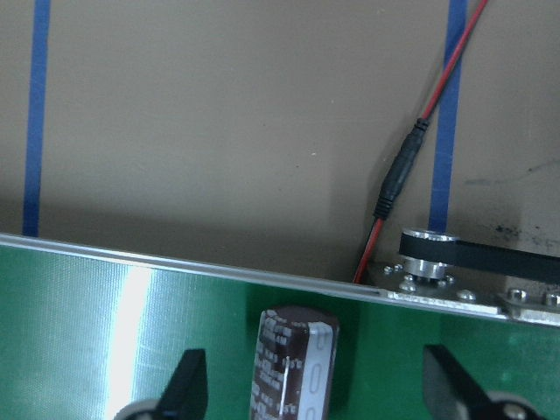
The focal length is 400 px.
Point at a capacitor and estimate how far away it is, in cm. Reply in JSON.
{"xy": [293, 362], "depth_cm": 15.3}
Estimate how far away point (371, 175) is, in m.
0.232
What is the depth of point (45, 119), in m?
0.244
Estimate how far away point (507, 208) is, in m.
0.227
